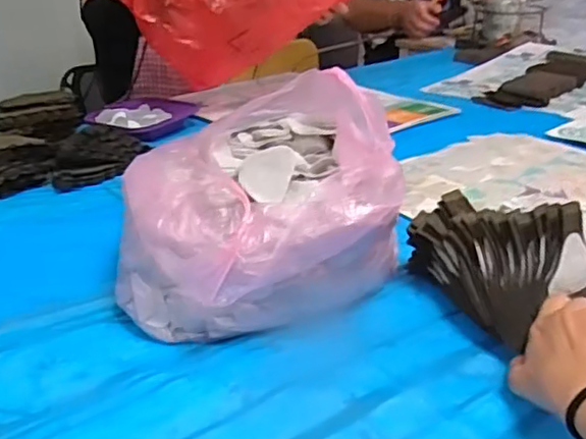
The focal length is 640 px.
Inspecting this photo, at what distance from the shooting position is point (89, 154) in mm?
1036

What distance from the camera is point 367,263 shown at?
0.621m

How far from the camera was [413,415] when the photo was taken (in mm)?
510

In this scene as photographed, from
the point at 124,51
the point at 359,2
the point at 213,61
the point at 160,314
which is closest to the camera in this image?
the point at 160,314

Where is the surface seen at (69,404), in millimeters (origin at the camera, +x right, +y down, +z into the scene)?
(-194, 162, 531)

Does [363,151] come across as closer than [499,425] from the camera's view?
No

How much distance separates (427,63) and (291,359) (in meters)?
1.421

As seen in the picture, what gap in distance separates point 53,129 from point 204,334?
0.687 metres

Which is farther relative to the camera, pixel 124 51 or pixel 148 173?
pixel 124 51

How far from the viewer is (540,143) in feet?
3.597

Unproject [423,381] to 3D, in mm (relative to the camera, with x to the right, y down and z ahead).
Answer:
(110, 138, 543)

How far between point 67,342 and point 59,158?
1.571ft

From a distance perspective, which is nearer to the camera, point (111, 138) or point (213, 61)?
point (111, 138)

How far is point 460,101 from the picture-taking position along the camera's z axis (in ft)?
4.493

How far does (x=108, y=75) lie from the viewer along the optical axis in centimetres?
173.3

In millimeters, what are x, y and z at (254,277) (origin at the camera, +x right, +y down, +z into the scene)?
(-34, 51, 556)

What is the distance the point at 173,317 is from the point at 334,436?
0.195 metres

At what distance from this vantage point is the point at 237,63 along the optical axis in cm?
126.4

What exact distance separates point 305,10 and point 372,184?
792 millimetres

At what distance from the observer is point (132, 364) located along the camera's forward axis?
1.910 ft

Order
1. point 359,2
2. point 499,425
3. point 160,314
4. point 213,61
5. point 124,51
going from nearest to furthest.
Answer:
point 499,425, point 160,314, point 213,61, point 124,51, point 359,2

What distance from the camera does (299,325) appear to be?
0.628 metres

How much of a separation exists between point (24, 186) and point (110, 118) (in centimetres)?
31.0
